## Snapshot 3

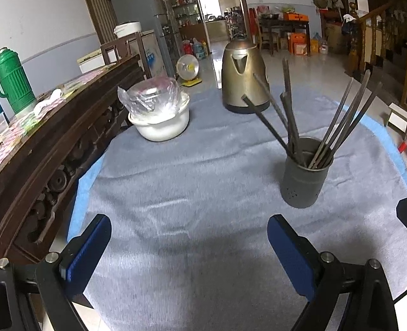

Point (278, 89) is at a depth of 26.6 in.
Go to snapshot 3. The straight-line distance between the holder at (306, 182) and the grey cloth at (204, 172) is 8.7 in.
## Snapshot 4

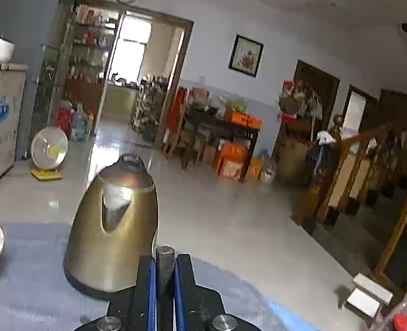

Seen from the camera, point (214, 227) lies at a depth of 97.0 in.
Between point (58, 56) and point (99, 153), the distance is 49.2 in.
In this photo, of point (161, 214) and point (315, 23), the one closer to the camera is point (161, 214).
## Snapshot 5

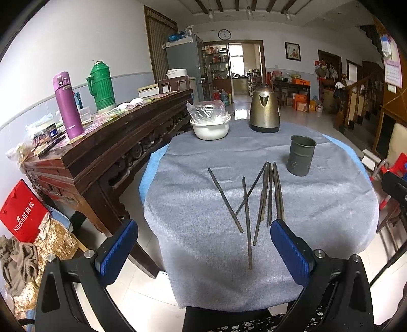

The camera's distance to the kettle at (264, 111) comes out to 25.0 in.
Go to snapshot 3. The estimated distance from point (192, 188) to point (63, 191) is 13.7 in.
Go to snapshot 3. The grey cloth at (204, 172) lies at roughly 16.7 in from the camera.
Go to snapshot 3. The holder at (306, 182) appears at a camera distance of 10.6 in.
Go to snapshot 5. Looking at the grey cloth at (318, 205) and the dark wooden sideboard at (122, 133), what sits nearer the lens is the grey cloth.
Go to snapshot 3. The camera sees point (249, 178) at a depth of 15.4 in.
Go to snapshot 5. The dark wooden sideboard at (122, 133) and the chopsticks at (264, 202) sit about 18.2 in from each other.
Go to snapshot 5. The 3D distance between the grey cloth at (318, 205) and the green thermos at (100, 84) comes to 42.7 in.
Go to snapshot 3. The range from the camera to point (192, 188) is 15.7 in.
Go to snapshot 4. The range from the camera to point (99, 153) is 138.5 in.
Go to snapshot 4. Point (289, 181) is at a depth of 190.3 in.
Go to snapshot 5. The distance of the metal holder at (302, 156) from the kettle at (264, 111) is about 14.2 in.
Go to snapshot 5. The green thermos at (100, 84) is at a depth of 24.7 in.
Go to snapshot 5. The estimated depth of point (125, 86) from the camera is 62.9 in.
